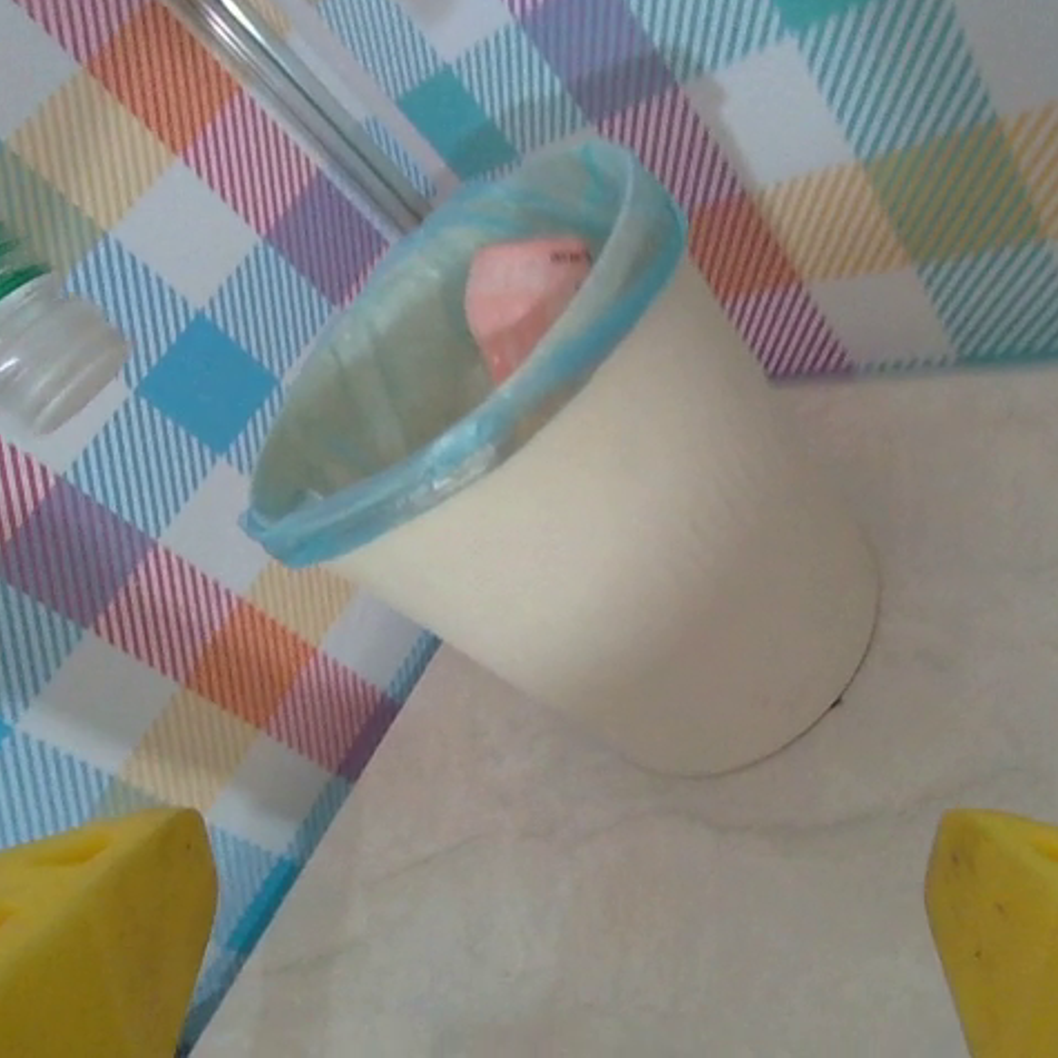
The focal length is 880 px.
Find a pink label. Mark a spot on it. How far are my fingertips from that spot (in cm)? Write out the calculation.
Where the fingertips would meet: pixel (571, 856), depth ≈ 9.3 cm
Pink label: pixel (531, 301), depth ≈ 38.9 cm
Forward = object depth - fingertip depth = 38.9 - 9.3 = 29.6 cm
Right of the fingertips ≈ -1.3 cm
Down from the fingertips ≈ -13.5 cm
Distance = √(forward² + right² + down²) = √(29.6² + (-1.3)² + (-13.5)²) = 32.6 cm
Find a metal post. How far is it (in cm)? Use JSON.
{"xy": [290, 90], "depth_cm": 73.7}
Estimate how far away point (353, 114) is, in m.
0.762
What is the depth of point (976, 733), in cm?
45.1
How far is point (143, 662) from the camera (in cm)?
71.9
